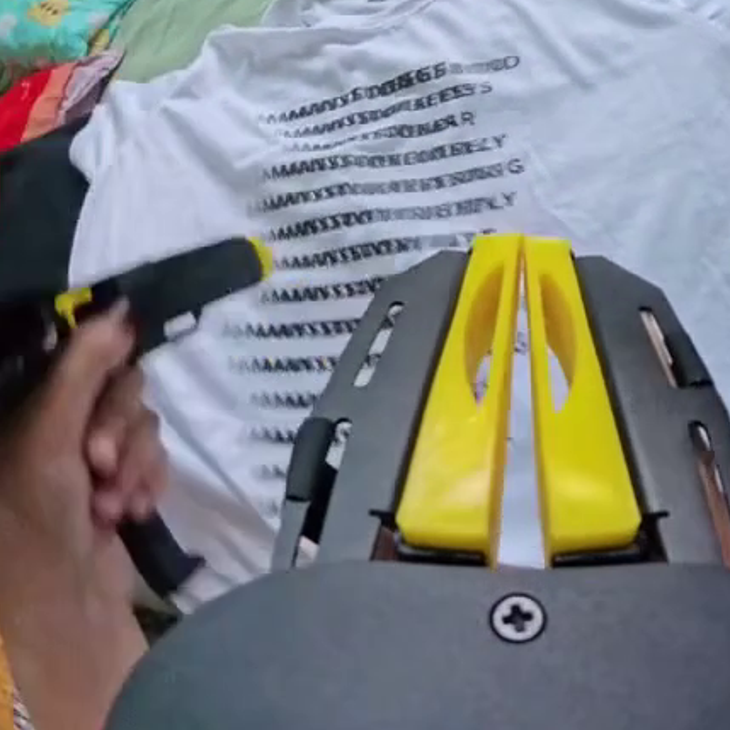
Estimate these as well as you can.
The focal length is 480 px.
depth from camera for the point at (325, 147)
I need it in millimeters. about 352 mm
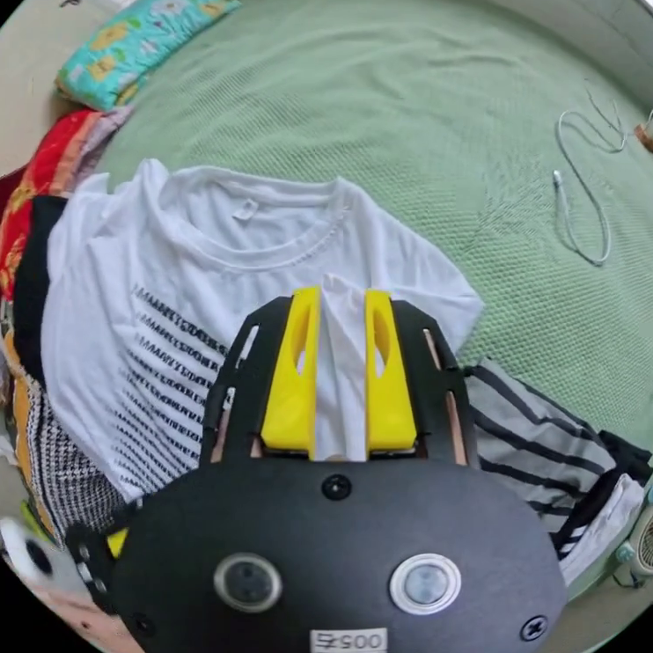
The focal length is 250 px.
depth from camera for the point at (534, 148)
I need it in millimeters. about 200 mm
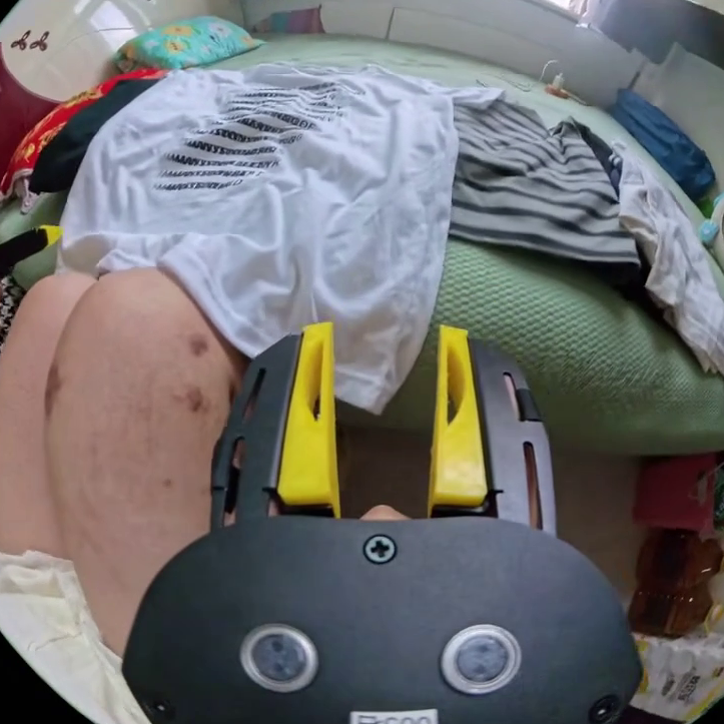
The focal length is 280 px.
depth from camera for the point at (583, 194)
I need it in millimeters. about 197 mm
